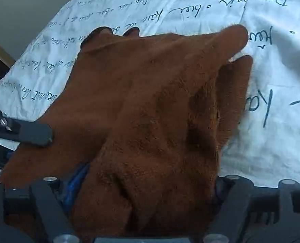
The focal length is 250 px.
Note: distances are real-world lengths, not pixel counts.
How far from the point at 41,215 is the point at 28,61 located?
55.2cm

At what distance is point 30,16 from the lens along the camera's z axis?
106.9 centimetres

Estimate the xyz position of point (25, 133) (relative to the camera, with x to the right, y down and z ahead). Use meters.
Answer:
(-0.088, 0.009, 0.166)

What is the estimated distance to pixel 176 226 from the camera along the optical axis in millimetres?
117

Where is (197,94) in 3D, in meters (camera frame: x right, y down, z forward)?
(0.024, -0.014, 0.130)

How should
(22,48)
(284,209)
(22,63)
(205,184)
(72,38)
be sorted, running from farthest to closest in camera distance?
(22,48) > (22,63) > (72,38) > (205,184) > (284,209)

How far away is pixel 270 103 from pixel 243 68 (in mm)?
28

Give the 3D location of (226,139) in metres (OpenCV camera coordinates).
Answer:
(0.042, 0.010, 0.136)

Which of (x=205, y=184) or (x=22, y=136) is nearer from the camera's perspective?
(x=205, y=184)

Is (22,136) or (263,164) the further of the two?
(22,136)

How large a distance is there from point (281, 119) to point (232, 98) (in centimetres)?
3.3

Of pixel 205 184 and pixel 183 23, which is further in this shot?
pixel 183 23

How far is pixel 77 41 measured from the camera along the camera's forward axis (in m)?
0.441

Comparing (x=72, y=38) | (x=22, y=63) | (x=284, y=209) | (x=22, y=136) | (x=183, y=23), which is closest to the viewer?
(x=284, y=209)

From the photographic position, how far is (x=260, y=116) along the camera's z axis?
0.145 metres

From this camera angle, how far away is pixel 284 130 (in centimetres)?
13.1

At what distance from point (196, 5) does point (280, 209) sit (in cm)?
26.1

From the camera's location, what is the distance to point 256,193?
0.085m

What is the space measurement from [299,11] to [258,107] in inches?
4.15

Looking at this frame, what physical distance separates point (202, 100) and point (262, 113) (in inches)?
1.78

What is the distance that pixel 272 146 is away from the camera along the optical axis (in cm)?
13.0

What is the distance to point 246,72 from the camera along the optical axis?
14.6cm

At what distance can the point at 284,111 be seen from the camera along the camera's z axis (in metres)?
0.137
